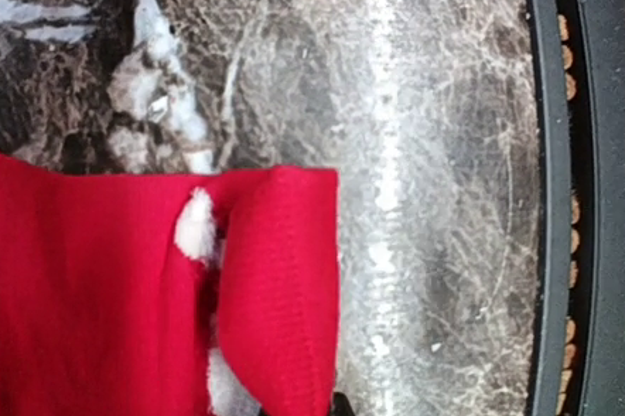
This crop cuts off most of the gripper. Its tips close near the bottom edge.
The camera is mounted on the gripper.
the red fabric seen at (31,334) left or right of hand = Left
